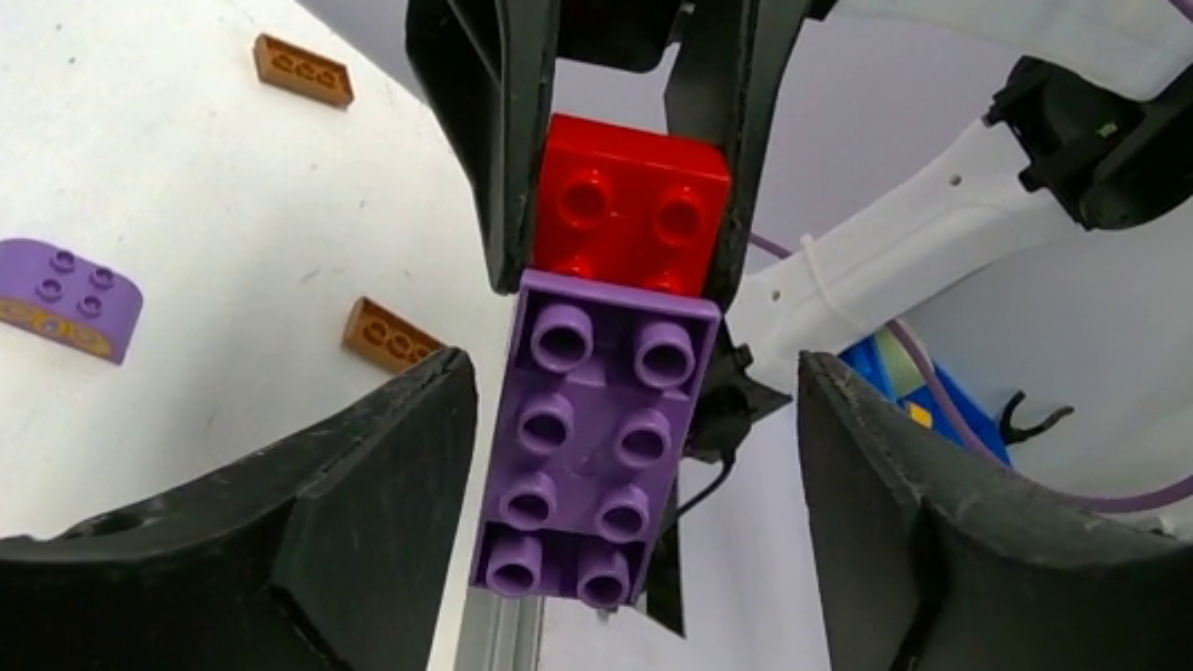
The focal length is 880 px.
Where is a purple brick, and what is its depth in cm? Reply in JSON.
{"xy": [39, 288], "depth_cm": 35.1}
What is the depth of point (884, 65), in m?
0.738
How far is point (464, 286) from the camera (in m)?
0.600
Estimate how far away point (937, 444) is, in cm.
9.9
